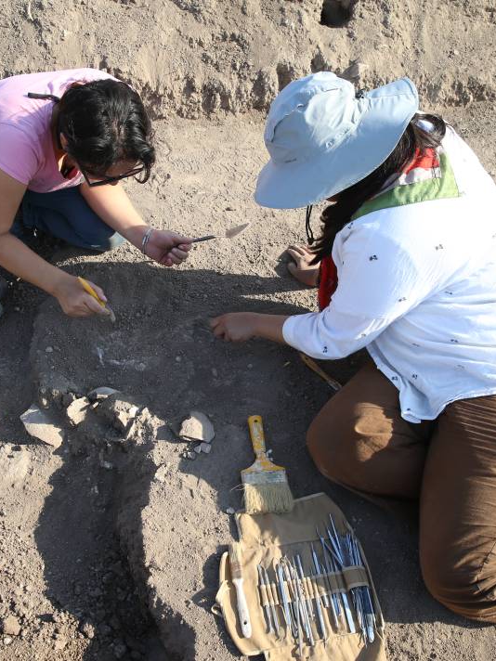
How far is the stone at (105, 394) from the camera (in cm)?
241.8
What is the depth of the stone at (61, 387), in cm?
243.6
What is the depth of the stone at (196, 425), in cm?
229.3
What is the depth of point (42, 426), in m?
2.436
